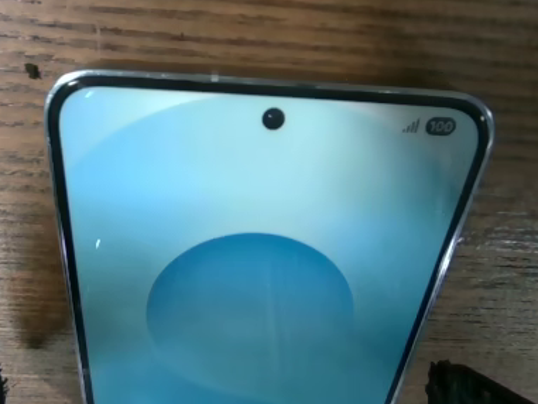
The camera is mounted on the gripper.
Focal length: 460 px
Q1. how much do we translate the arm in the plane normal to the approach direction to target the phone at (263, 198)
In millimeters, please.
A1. Right by 7 millimeters, then up by 41 millimeters.

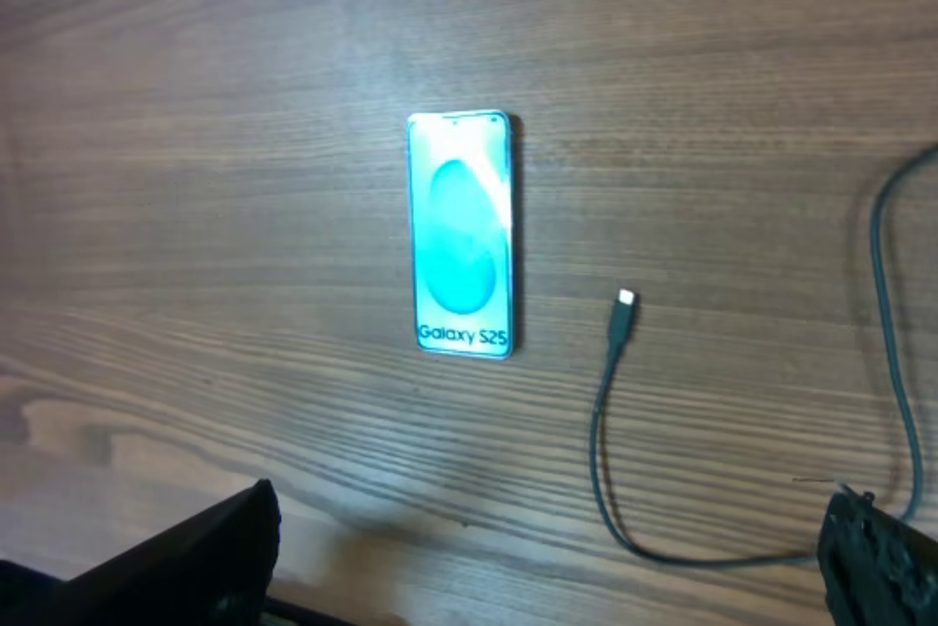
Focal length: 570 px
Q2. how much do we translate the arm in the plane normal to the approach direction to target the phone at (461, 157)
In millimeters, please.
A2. Left by 55 millimeters, then up by 15 millimeters.

